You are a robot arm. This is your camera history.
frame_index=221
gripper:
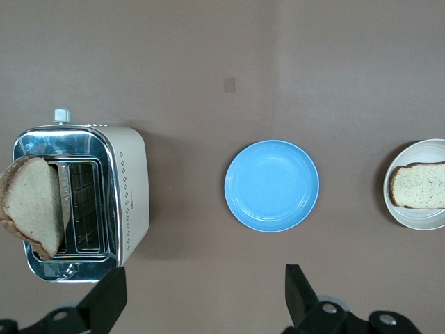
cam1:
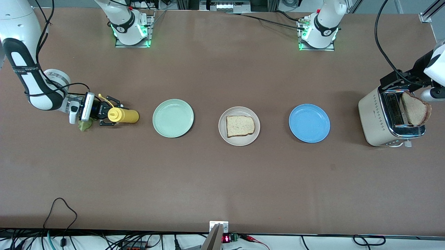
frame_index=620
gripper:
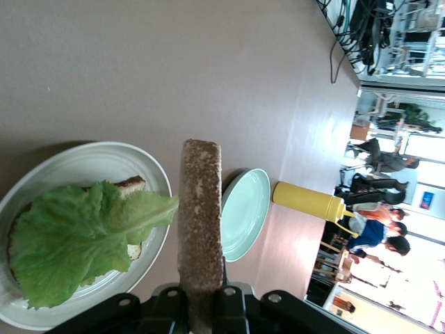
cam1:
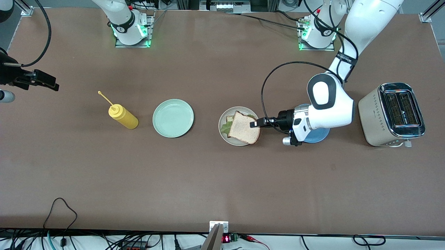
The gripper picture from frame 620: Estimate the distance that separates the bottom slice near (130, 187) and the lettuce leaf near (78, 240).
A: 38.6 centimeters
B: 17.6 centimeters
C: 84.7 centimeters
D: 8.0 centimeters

D: 8.0 centimeters

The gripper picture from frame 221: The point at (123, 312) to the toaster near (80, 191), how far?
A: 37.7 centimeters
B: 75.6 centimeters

A: 37.7 centimeters

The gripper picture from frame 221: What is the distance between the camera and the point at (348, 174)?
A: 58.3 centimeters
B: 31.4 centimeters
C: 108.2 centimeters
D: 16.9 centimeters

A: 58.3 centimeters

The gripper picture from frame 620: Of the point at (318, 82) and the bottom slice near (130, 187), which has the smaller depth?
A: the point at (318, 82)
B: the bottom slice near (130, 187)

B: the bottom slice near (130, 187)

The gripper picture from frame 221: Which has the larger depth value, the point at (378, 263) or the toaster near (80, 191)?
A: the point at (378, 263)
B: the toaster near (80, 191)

A: the point at (378, 263)

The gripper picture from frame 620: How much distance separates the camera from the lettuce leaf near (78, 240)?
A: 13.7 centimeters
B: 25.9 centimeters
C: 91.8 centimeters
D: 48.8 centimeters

B: 25.9 centimeters

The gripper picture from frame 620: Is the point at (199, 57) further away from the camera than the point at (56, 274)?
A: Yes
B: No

A: Yes

